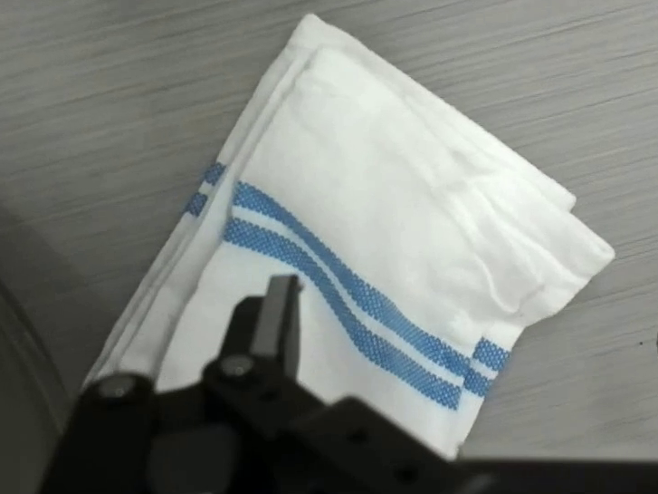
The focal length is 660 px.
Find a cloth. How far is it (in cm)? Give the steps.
Pixel: (367, 195)
Edges: (198, 191), (487, 389)
Size in the image = √((487 - 198)² + (389 - 191)²) = 350 px
Actual size ≈ 14.6 cm
Depth = focal length × actual size / size in the image = 660 × 14.6 / 350 = 27.5 cm
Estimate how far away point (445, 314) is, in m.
0.27
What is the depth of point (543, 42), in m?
0.26
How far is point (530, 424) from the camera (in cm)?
31.0
